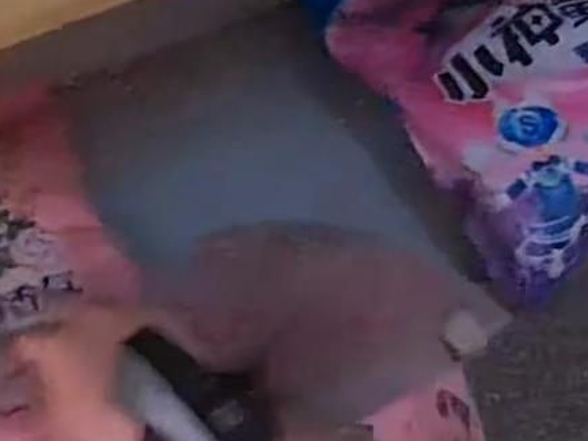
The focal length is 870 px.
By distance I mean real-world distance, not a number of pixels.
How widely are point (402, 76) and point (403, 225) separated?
14.3 cm

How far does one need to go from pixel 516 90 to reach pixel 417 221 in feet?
0.483

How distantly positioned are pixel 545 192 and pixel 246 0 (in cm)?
34.7

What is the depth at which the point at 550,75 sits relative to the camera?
0.777 metres

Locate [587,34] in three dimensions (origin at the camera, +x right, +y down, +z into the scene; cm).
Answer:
(27.1, -17.2, 79.2)

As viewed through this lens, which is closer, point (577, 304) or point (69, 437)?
point (69, 437)

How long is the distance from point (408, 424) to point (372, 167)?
0.388 m

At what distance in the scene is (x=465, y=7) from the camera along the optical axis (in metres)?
0.840

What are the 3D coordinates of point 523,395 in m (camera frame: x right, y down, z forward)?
(0.225, 0.171, 0.857)

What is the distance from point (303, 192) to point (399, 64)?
0.502 ft

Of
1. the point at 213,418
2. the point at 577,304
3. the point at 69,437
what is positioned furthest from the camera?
the point at 577,304

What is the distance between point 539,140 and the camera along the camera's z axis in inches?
29.33

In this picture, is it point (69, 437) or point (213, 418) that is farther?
point (69, 437)

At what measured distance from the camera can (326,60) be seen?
2.755ft

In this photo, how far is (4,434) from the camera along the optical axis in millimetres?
447

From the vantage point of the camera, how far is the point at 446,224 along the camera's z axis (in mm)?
766

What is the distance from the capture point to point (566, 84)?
770 millimetres

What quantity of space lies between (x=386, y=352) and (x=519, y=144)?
34.2cm

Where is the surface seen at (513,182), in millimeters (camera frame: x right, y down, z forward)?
(190, -33, 747)

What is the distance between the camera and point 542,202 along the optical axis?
73.8 cm

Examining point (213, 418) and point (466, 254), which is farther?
point (466, 254)

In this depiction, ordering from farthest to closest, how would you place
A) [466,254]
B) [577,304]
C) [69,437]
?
[577,304] > [466,254] > [69,437]

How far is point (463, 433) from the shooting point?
471mm
